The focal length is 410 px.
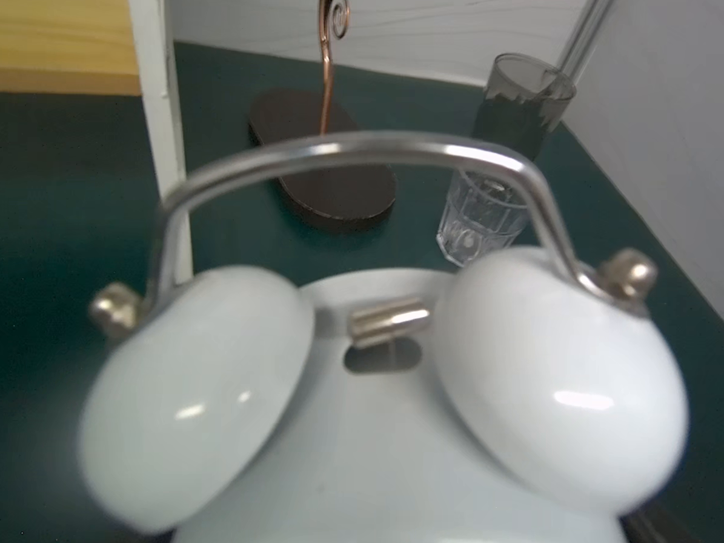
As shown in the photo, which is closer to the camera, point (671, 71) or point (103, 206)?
point (103, 206)

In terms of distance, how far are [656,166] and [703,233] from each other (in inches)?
4.27

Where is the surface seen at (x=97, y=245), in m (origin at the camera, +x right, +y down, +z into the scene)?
(-0.208, -0.020, 0.333)

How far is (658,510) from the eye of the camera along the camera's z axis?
0.211 ft

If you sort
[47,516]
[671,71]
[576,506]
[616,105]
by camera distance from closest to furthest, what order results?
[576,506] → [47,516] → [671,71] → [616,105]

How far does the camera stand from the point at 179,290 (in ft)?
0.26

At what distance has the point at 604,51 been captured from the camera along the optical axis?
0.62 m

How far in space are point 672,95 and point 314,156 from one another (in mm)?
665

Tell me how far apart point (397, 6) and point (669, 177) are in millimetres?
448

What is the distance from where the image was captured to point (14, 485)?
23.2 cm

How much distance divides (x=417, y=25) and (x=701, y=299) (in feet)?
1.72

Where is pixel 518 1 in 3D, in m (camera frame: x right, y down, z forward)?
(0.245, -0.393, 0.603)

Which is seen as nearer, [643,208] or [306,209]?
[306,209]

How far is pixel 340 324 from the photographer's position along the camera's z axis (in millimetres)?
81

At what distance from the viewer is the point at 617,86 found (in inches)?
23.74

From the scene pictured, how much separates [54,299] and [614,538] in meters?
0.35

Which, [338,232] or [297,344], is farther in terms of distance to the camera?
[338,232]

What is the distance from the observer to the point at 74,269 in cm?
31.6

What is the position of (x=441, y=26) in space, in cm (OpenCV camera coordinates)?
(12.7, -35.9, 61.6)

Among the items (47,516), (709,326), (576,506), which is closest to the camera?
(576,506)

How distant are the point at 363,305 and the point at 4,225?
14.46 inches

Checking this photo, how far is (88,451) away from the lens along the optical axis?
0.218ft

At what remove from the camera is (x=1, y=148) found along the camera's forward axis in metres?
0.37
